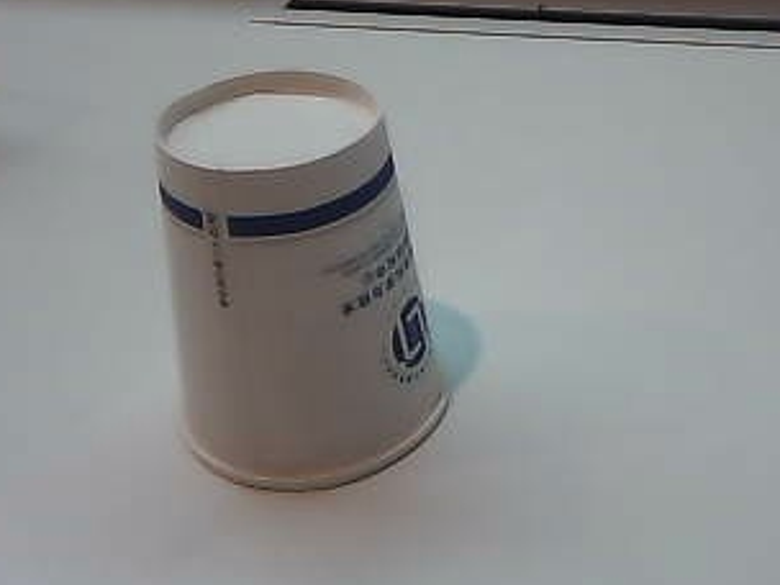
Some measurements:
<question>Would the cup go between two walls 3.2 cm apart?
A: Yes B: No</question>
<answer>B</answer>
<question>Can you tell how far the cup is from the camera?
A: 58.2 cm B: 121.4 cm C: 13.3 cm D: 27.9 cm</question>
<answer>D</answer>
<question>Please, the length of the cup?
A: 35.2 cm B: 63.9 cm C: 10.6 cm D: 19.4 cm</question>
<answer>C</answer>
